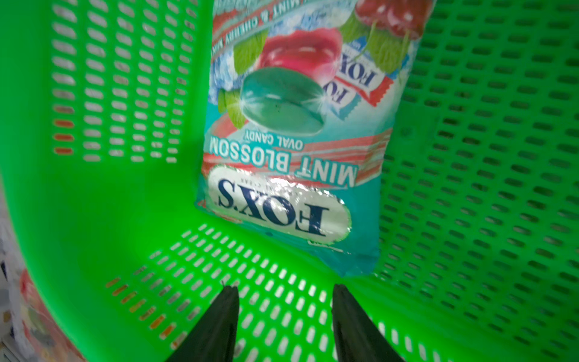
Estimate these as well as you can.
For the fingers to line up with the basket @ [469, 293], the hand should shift 105 millimeters right.
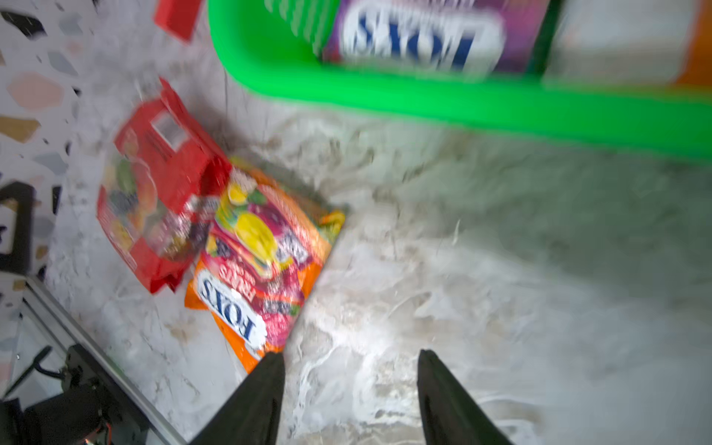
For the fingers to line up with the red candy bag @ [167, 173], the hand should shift 181 millimeters left.
